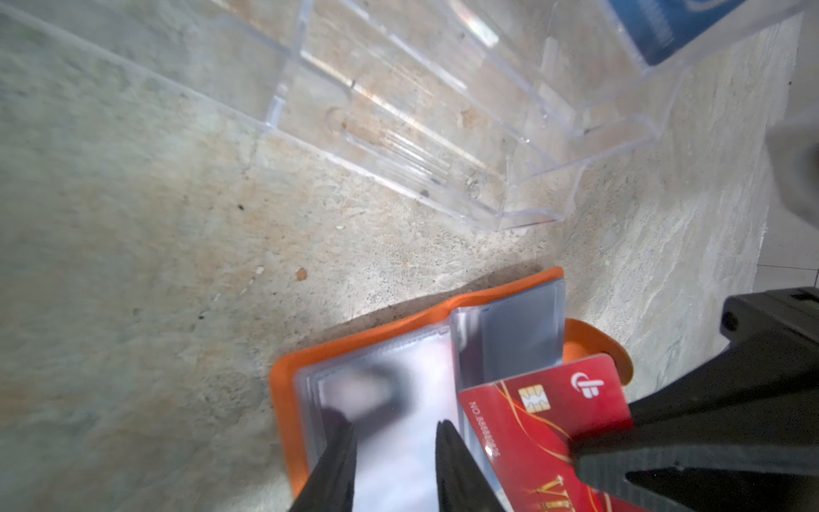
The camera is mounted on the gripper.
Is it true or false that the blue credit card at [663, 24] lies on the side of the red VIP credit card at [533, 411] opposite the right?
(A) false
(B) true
A
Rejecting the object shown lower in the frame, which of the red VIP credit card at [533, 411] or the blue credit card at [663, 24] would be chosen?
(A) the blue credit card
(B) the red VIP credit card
A
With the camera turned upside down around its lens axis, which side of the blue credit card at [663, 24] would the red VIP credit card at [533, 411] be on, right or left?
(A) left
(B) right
B
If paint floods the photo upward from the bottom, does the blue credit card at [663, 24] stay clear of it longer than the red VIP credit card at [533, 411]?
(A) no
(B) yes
B
